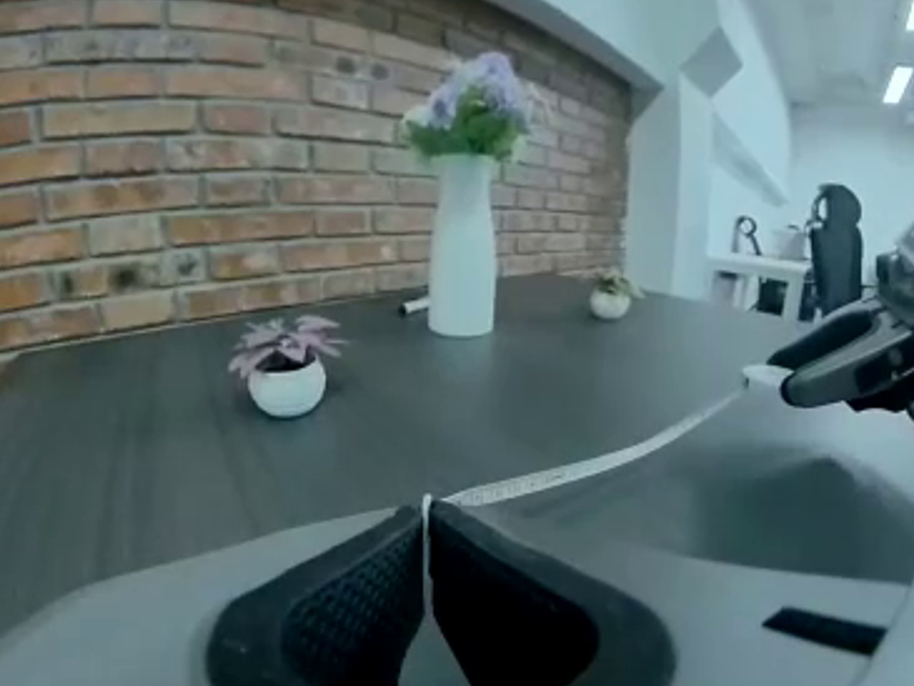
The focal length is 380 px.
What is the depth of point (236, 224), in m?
0.571
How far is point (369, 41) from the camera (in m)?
0.619
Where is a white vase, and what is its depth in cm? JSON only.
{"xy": [464, 226], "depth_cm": 47.2}
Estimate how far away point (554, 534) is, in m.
0.085
